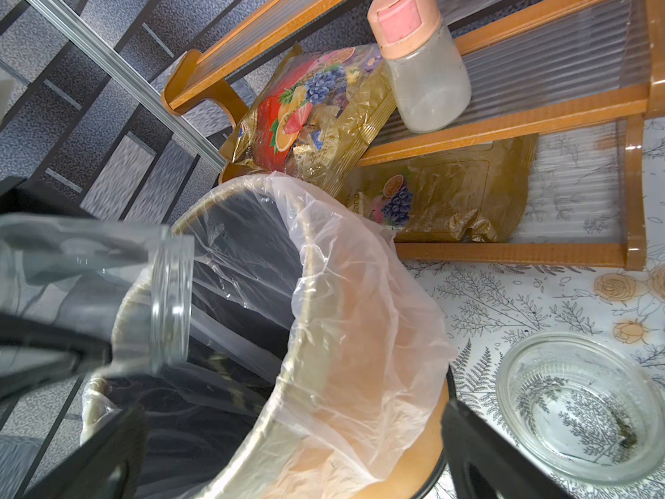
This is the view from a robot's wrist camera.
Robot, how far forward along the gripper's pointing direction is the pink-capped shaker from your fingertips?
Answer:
I'd say 226 millimetres.
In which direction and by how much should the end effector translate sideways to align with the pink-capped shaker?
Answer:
Around 104 millimetres right.
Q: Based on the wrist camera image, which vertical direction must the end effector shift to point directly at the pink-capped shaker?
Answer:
Shift up, then it points at the pink-capped shaker.
